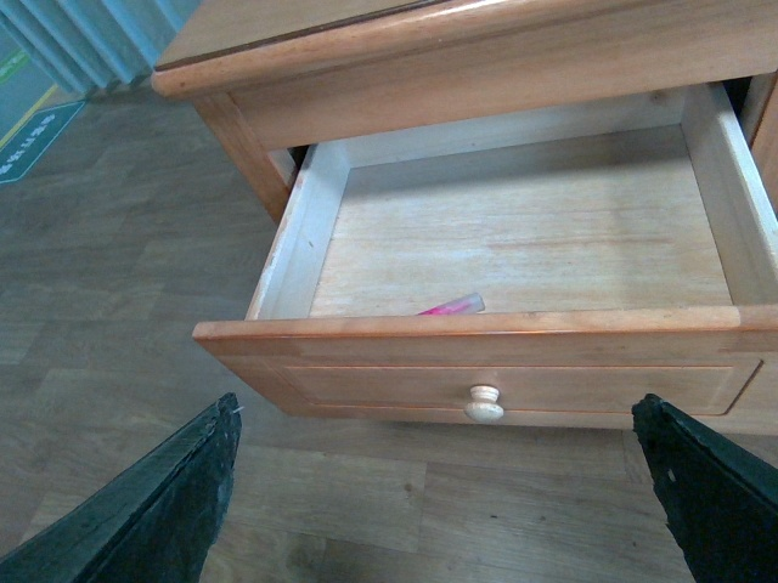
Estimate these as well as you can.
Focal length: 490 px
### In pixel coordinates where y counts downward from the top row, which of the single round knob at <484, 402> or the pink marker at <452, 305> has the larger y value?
the single round knob

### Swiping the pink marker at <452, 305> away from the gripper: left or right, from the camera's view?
right

